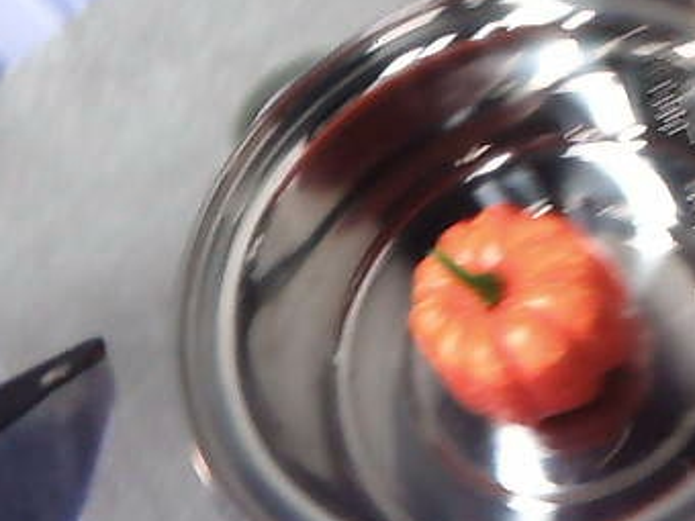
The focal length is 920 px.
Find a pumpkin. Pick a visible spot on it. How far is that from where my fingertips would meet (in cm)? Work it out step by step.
Where the fingertips would meet: at (424, 363), depth ~ 13.4 cm
Pumpkin: at (522, 313), depth ~ 31.3 cm
Ahead = object depth - fingertip depth = 31.3 - 13.4 = 17.9 cm
Right of the fingertips ~ 3.3 cm
Down from the fingertips ~ 1.8 cm
Total distance = sqrt(ahead**2 + right**2 + down**2) = sqrt(17.9**2 + 3.3**2 + 1.8**2) = 18.3 cm
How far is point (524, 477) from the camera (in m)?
0.34
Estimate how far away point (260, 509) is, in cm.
28.6
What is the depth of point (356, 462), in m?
0.35
